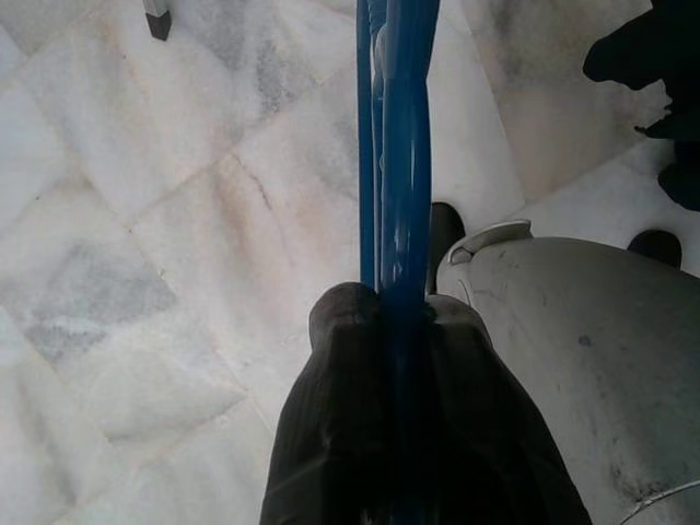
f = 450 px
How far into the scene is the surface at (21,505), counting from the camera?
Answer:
Roughly 75.8 centimeters from the viewpoint.
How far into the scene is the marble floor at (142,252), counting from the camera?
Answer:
Roughly 66.7 centimeters from the viewpoint.
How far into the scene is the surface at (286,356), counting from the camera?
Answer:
Roughly 67.0 centimeters from the viewpoint.
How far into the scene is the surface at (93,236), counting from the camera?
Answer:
Roughly 67.1 centimeters from the viewpoint.
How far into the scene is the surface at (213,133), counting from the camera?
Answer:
Roughly 63.2 centimeters from the viewpoint.
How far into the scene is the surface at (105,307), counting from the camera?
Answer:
Roughly 68.7 centimeters from the viewpoint.
